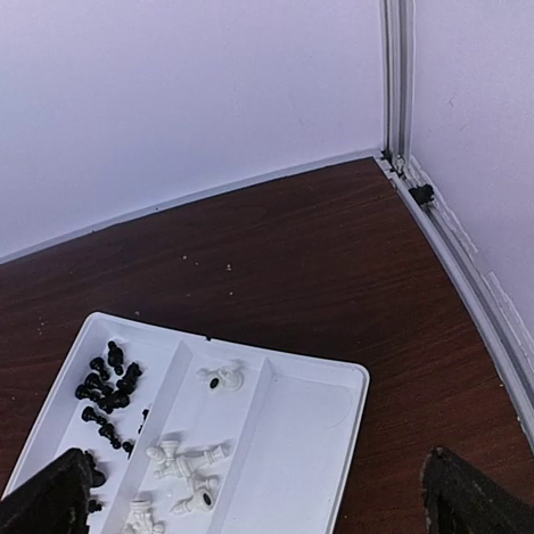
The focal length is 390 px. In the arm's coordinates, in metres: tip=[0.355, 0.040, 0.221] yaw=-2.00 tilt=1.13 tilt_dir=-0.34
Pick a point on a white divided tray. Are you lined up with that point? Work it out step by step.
White divided tray: pixel (285, 429)
Spot straight below the gripper: (315, 519)
Gap right in the image ≈ -0.020 m
Gap up in the image ≈ 0.077 m
Image right, in the arm's axes = (cos(yaw), sin(yaw)) = (cos(-2.00), sin(-2.00)) = (-0.416, -0.909)
Image up, in the arm's axes = (-sin(yaw), cos(yaw)) = (0.909, -0.416)
Move = gap right × image right + gap up × image up = -0.020 × (-0.416, -0.909) + 0.077 × (0.909, -0.416) = (0.078, -0.014) m
Target = tip + move = (0.355, 0.040) + (0.078, -0.014) = (0.433, 0.026) m
Length of the move = √(0.078² + (-0.014)²) = 0.079 m
Lined up (within 0.02 m)? 0.079 ≥ 0.02, so no
